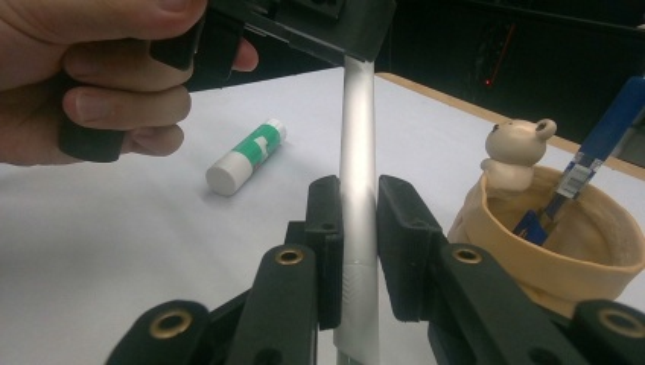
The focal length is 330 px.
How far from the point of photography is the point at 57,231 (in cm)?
20.3

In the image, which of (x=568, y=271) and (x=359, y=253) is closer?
(x=359, y=253)

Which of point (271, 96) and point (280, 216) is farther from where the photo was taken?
point (271, 96)

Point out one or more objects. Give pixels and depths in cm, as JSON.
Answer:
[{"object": "green label", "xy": [245, 157], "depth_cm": 25.9}, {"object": "blue pen", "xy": [601, 152], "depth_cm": 15.5}]

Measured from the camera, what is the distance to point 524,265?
0.422ft

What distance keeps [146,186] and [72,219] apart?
2.03 inches

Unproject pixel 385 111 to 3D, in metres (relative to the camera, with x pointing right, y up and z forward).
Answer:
(0.080, 0.090, 0.425)

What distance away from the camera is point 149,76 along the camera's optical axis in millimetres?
143

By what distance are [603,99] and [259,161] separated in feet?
5.571

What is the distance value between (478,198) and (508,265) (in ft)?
0.105

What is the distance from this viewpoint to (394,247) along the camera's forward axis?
0.080m

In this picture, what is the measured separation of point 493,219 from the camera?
0.444ft

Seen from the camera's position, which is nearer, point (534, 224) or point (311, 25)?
point (311, 25)

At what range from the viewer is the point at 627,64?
4.268 feet

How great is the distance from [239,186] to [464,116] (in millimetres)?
329

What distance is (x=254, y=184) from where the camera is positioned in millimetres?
266

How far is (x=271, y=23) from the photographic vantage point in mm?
157

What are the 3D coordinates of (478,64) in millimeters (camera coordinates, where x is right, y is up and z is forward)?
(870, 659, 1841)
